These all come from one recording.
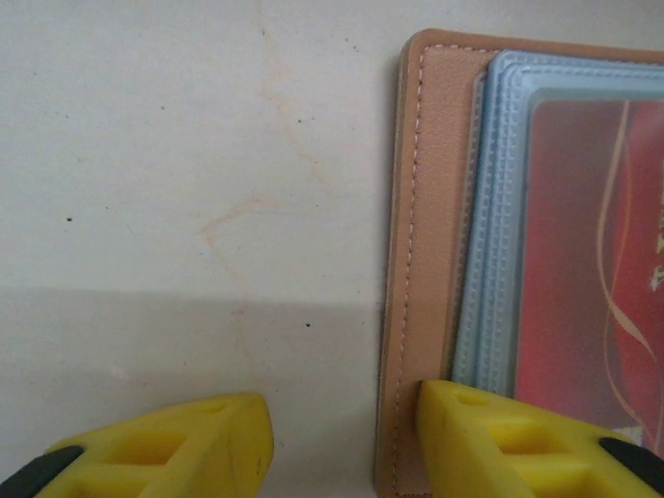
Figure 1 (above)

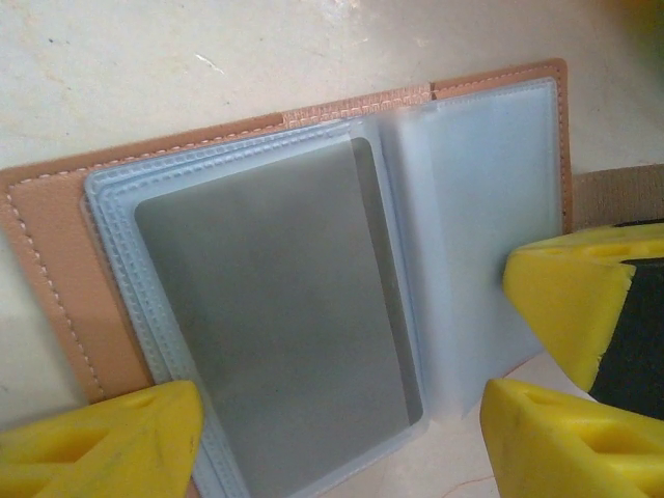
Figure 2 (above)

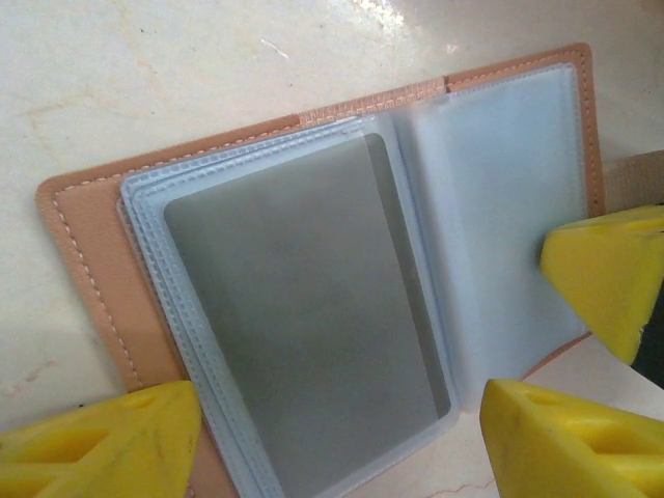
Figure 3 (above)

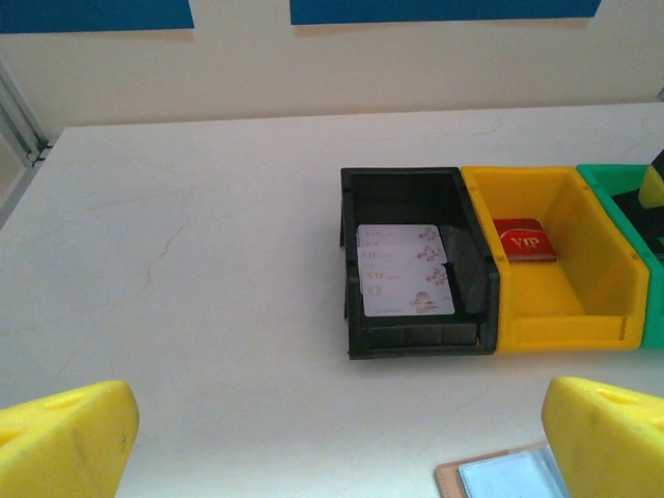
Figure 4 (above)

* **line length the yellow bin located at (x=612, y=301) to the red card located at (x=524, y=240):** 107 millimeters
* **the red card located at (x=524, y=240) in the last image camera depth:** 427 millimeters
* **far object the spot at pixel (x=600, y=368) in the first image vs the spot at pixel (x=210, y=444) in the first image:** The spot at pixel (x=600, y=368) in the first image
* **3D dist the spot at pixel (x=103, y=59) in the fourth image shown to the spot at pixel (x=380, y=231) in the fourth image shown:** 441 millimeters
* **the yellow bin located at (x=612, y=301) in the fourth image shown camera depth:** 342 millimeters
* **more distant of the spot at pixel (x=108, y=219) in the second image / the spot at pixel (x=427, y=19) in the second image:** The spot at pixel (x=427, y=19) in the second image
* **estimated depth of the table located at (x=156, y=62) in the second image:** 84 millimeters
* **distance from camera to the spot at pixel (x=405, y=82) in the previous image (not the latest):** 110 millimeters
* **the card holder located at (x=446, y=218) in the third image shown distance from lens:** 111 millimeters
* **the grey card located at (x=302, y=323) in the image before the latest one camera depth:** 101 millimeters
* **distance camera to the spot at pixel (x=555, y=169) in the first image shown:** 73 millimeters
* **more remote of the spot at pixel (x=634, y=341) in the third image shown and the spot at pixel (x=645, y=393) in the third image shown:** The spot at pixel (x=645, y=393) in the third image shown
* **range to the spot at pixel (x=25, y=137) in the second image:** 76 millimeters
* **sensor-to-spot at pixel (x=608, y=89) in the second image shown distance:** 152 millimeters
